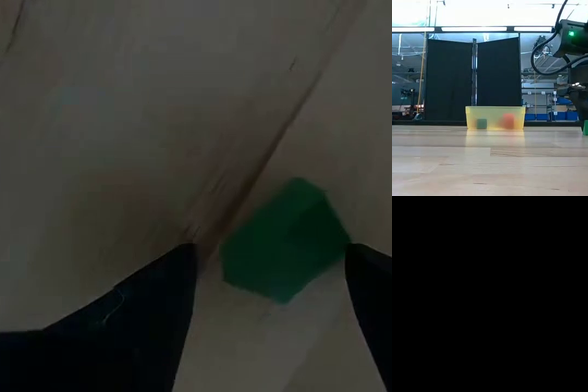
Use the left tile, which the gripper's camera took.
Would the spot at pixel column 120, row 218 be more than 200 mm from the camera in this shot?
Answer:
no
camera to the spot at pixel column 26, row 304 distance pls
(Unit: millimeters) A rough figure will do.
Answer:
115 mm
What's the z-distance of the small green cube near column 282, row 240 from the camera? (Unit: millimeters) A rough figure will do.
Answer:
104 mm
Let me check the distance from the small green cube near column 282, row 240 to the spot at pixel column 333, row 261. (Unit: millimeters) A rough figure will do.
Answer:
18 mm
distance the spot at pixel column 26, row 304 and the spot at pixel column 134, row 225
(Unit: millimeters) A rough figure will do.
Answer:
42 mm
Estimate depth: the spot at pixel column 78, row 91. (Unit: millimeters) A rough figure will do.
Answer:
104 mm
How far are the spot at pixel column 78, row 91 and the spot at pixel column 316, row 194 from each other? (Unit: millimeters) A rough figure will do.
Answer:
74 mm
